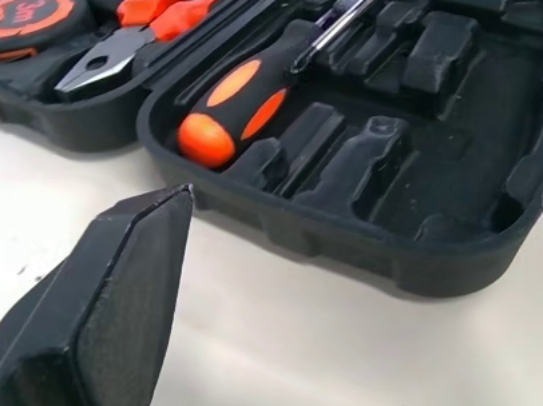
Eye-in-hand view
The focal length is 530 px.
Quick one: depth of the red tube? The camera can't see the red tube from here.
